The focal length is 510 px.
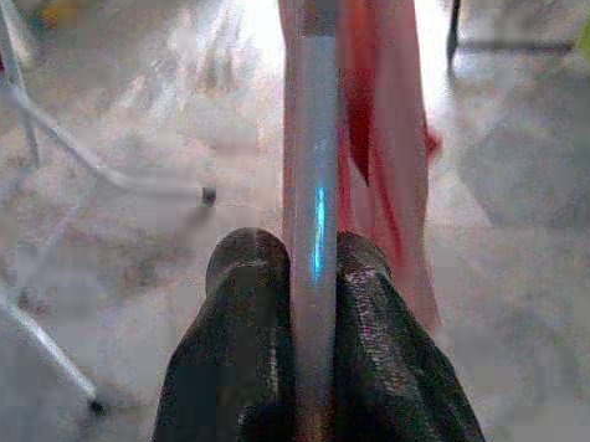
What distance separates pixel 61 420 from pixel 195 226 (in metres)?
0.440

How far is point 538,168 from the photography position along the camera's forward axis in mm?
1019

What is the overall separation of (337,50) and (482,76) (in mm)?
1271

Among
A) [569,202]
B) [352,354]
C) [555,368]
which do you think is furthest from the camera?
[569,202]

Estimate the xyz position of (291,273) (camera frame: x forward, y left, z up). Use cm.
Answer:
(7.0, 0.1, -0.7)

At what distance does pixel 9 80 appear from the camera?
34.98 inches

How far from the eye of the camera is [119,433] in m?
0.799

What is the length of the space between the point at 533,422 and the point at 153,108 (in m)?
1.124

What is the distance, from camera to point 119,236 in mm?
1065

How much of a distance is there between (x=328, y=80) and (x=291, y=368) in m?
0.041

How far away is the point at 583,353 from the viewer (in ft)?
2.623

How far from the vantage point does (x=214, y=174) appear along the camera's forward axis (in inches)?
45.14

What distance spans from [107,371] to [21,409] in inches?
6.38

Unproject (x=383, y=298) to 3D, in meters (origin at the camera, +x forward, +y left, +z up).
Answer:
(0.069, -0.012, -0.010)

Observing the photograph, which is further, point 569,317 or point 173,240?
point 173,240

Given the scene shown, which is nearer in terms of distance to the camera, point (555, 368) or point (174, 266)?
point (555, 368)

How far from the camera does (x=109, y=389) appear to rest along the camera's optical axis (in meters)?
0.846

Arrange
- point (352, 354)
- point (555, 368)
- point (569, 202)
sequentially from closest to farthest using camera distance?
1. point (352, 354)
2. point (555, 368)
3. point (569, 202)

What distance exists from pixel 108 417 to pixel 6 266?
18.30 inches

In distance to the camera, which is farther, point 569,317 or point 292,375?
point 569,317

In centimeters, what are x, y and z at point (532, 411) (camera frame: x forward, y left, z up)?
(74.1, -33.8, -27.4)

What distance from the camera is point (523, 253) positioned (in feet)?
2.991

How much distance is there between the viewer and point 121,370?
864 mm
